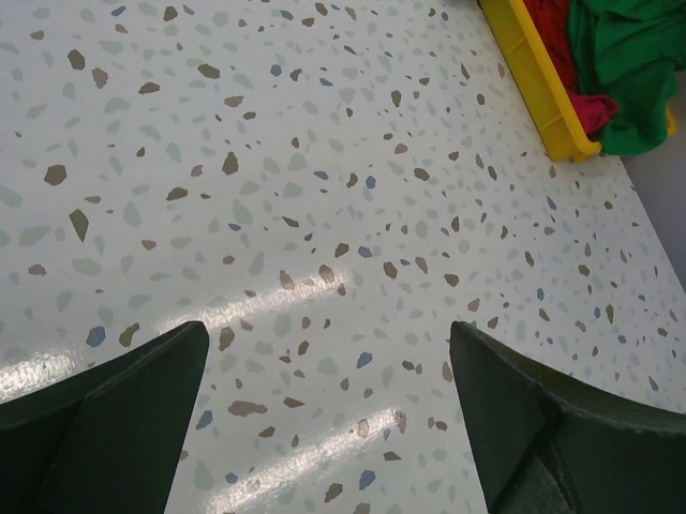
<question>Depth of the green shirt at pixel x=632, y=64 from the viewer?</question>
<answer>The camera depth at the green shirt at pixel x=632, y=64 is 518 mm.</answer>
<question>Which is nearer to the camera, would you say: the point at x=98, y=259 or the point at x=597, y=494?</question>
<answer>Comparing how far the point at x=98, y=259 and the point at x=597, y=494 are from the camera, the nearer is the point at x=597, y=494.</answer>
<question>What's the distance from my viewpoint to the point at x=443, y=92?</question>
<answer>From the viewpoint of this photo, the point at x=443, y=92 is 544 mm away.</answer>
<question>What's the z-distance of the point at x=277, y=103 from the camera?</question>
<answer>The z-distance from the camera to the point at x=277, y=103 is 435 mm.</answer>
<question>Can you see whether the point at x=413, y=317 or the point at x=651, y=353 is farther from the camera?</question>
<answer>In this photo, of the point at x=413, y=317 and the point at x=651, y=353, the more distant one is the point at x=651, y=353.</answer>
